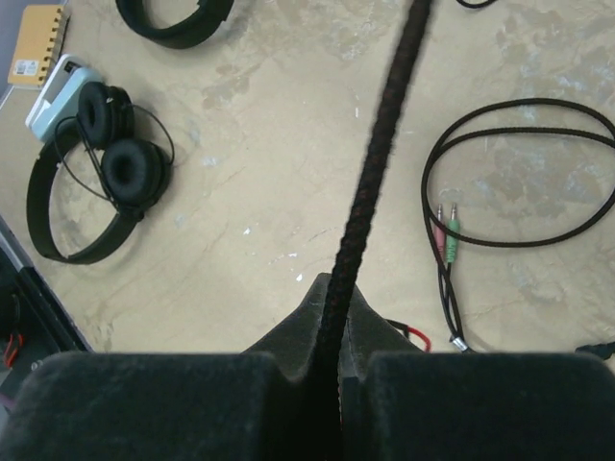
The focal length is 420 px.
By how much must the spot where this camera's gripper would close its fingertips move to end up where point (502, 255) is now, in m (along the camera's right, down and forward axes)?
(0.141, 0.002, 0.162)

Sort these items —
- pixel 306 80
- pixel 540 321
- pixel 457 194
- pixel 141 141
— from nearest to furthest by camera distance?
pixel 540 321 → pixel 457 194 → pixel 306 80 → pixel 141 141

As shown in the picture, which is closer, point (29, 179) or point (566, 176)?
point (566, 176)

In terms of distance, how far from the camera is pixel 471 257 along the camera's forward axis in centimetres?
32.0

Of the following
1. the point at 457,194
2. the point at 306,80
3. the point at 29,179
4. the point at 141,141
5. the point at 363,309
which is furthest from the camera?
the point at 29,179

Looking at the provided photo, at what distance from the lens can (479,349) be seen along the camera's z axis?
311mm

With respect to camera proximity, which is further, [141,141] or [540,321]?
[141,141]

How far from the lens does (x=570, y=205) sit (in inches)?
11.61

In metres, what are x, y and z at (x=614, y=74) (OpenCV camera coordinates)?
(0.227, -0.116, 0.291)

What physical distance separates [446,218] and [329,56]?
18.9cm

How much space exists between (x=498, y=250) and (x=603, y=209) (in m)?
0.078

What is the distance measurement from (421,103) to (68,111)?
403mm

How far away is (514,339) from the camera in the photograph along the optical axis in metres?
0.301

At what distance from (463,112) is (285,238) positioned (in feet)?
0.621

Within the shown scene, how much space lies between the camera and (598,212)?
0.934 feet

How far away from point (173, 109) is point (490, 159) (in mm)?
331

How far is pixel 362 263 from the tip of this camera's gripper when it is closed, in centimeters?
21.1

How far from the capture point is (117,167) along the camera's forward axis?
1.443ft

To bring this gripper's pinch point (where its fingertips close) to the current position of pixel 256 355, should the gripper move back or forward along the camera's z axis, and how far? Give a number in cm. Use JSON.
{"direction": "back", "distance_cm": 11.3}

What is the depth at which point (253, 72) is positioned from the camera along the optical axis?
42.5 centimetres

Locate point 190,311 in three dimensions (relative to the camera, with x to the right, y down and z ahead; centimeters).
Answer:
(-11.6, 8.2, 42.7)

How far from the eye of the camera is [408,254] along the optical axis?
1.121 feet

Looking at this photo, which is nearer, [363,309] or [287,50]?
[363,309]

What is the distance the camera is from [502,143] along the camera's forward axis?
0.319 meters

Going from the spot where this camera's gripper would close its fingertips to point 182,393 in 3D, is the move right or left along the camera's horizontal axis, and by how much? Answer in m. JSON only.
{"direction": "left", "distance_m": 0.019}

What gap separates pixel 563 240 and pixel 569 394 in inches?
12.33

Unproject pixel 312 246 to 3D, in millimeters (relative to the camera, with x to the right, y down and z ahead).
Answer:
(5, 14, 379)
